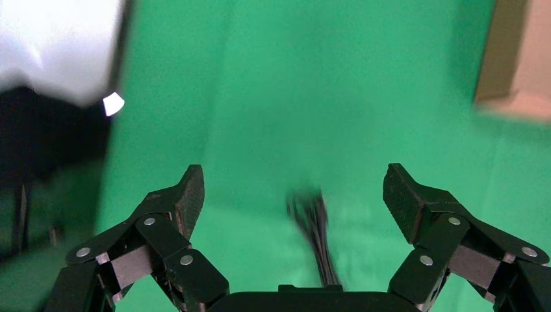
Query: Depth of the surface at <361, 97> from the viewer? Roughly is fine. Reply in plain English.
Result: Its depth is about 0.31 m.
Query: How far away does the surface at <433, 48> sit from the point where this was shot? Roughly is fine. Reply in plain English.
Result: I'd estimate 0.31 m.
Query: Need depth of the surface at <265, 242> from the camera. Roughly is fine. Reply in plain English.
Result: 0.31 m, roughly.
